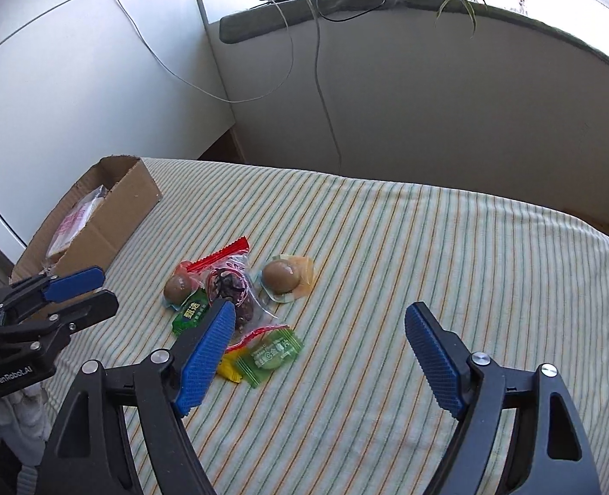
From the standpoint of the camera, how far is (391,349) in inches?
6.15

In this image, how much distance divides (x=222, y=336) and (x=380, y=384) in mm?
104

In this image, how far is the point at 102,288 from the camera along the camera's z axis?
0.24 metres

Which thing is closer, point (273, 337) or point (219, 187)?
point (273, 337)

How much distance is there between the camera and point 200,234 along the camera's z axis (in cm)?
25.3

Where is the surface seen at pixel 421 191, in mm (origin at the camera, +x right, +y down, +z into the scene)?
(111, -53, 230)

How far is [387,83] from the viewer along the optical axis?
43.8 centimetres

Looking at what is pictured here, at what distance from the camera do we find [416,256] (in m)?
0.19

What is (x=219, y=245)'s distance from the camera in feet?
0.79

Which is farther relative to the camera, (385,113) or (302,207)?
(385,113)

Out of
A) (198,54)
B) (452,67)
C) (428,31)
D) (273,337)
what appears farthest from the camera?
(198,54)

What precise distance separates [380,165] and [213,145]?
0.49 meters

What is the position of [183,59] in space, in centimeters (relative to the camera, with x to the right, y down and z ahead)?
(-29.2, -43.6, 46.1)

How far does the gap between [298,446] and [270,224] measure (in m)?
0.19

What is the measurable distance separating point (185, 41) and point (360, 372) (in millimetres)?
707

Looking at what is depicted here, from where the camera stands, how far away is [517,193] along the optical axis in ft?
1.55

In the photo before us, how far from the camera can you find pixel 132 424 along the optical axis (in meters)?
0.14

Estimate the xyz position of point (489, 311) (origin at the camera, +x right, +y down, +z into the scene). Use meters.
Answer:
(0.129, 0.047, 0.151)

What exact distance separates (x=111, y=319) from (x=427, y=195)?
0.33 meters

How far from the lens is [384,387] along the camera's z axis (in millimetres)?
142

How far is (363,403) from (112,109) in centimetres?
58.9

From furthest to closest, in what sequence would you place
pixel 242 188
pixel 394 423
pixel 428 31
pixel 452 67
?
pixel 452 67 → pixel 428 31 → pixel 242 188 → pixel 394 423

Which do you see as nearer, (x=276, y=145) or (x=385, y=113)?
(x=385, y=113)
